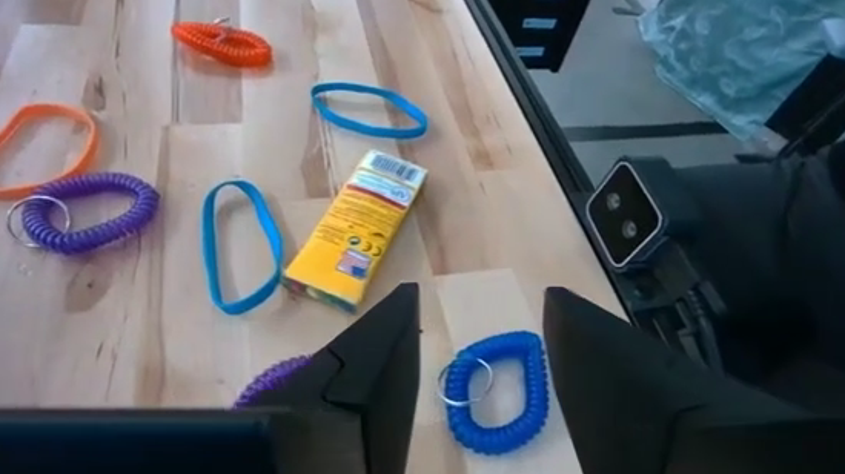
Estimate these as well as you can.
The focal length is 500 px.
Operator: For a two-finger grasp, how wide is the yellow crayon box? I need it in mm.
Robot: Somewhere near 36 mm.
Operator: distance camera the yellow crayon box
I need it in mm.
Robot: The camera is 243 mm from the yellow crayon box.
